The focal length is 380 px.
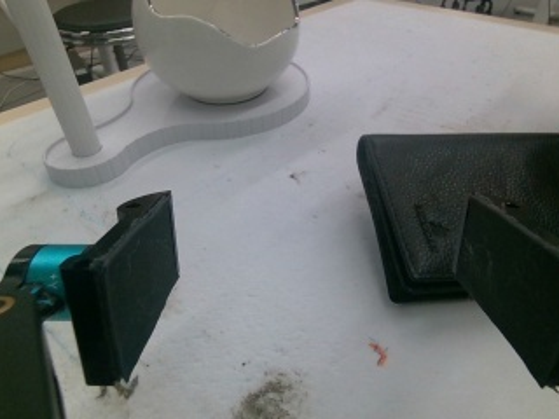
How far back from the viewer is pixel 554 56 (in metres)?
0.455

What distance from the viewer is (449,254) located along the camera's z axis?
0.607 feet

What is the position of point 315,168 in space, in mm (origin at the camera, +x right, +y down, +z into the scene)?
(27, -30, 282)

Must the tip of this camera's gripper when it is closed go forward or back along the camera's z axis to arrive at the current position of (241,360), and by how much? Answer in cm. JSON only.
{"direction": "forward", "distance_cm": 5.5}

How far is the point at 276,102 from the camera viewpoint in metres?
0.337

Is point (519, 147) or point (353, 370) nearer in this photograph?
point (353, 370)

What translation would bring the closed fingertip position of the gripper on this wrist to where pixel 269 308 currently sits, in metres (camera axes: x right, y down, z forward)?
(-0.015, 0.042, 0.076)

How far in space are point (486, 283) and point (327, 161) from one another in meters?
0.204

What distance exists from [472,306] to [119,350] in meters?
0.174

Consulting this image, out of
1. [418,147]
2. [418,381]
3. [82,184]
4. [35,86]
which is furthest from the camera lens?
[35,86]

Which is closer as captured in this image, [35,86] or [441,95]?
[441,95]

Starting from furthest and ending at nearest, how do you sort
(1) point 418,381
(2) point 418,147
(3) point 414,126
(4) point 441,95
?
(4) point 441,95, (3) point 414,126, (2) point 418,147, (1) point 418,381

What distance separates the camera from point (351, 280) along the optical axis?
0.202 m

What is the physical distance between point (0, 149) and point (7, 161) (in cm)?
2.3

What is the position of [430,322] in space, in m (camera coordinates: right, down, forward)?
(0.073, 0.055, 0.183)

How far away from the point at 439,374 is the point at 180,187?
0.630 feet

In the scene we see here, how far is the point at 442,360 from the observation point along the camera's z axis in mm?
167

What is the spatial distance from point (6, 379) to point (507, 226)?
0.095 m

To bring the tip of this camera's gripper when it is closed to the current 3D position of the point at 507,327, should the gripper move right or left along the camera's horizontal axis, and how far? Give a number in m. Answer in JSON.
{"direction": "right", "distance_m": 0.040}

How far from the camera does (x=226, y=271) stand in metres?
0.207

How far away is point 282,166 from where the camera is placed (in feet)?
0.929

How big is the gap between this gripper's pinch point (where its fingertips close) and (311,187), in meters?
0.152

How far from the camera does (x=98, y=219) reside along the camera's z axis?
0.788ft

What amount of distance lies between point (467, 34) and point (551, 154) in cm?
37.8

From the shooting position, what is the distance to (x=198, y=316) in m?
0.186

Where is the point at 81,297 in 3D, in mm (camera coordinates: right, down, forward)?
(-36, 16, 69)
